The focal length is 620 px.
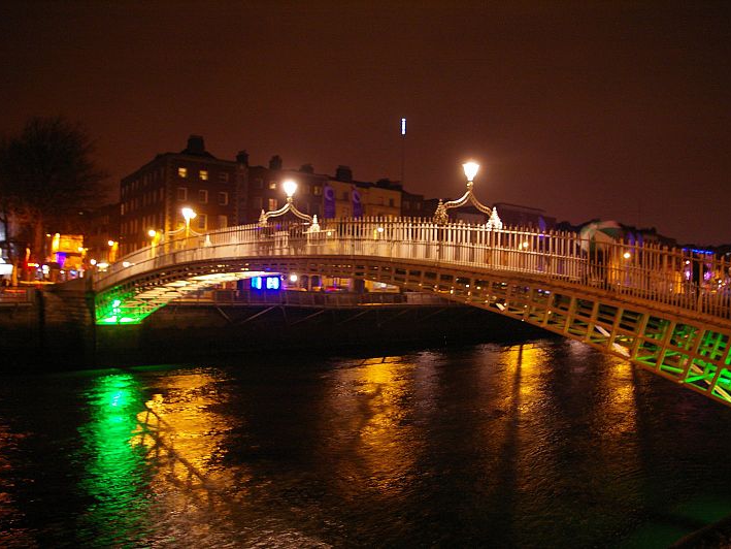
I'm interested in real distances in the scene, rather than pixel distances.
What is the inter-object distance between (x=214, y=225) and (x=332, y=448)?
152 feet

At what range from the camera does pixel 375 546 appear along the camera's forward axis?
10280mm

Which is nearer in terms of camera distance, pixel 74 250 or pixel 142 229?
pixel 142 229

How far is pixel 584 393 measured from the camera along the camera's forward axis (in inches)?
911

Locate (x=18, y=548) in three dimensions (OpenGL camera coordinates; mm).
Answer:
(-5706, -4495, -10322)

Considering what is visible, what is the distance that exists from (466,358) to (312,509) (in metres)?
22.5

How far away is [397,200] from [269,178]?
1781 cm

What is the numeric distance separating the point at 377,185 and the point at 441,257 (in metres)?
58.6

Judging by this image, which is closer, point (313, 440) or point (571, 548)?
point (571, 548)

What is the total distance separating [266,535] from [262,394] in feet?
39.3

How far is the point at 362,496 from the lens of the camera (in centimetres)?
1248

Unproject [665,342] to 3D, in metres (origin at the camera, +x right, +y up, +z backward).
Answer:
(5.45, -1.23, -11.27)

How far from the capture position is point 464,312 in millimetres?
44041

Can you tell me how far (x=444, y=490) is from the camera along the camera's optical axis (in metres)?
12.7

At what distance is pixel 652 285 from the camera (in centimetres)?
1161

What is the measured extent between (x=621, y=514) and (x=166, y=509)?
8.51 metres

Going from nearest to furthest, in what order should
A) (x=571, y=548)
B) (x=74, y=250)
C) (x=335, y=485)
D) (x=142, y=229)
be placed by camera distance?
(x=571, y=548), (x=335, y=485), (x=142, y=229), (x=74, y=250)

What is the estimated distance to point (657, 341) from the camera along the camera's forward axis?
37.5ft

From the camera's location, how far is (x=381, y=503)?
39.8ft

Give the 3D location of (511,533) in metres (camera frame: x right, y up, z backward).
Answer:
(2.51, -4.42, -10.66)

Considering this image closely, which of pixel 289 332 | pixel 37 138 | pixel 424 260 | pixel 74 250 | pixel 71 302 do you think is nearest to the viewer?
pixel 424 260

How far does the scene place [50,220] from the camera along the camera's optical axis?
143 feet

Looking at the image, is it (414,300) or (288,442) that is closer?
(288,442)
